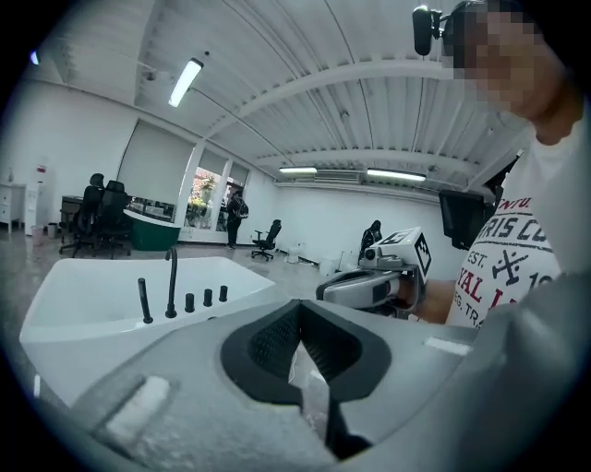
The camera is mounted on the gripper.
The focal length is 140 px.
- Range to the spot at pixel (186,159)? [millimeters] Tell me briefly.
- The depth of the spot at pixel (186,159) is 2721 millimeters.
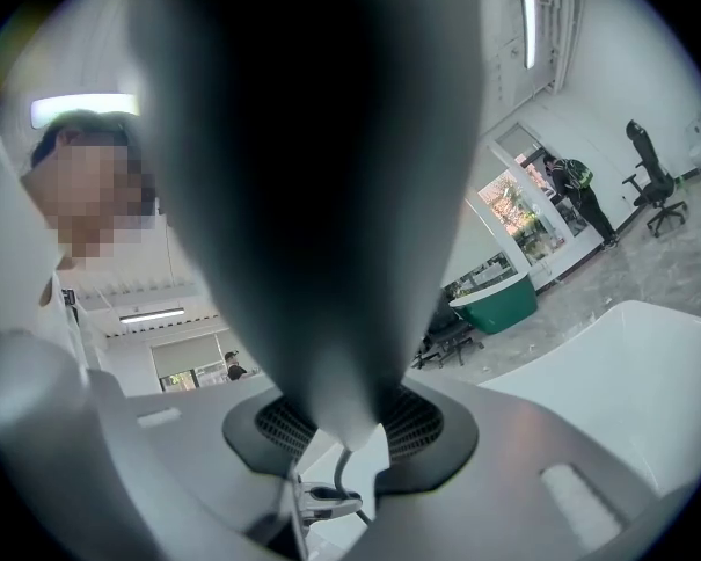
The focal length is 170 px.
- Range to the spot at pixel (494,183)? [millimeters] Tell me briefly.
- The depth of the spot at pixel (494,183) is 2295 millimeters.
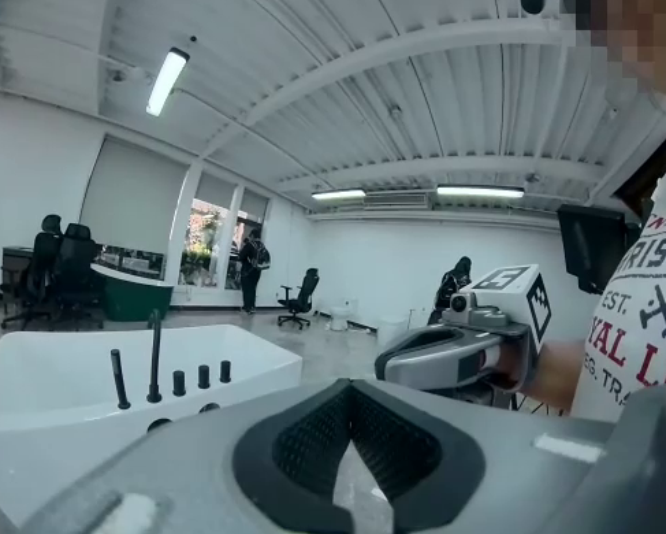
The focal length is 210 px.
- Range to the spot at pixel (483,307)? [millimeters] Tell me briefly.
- The depth of the spot at pixel (483,307) is 177 millimeters.
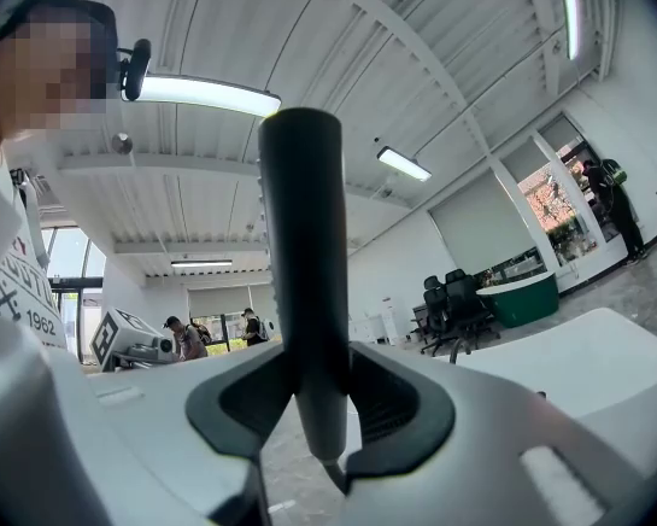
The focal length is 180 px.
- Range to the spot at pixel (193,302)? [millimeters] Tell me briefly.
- The depth of the spot at pixel (193,302) is 4169 millimeters.
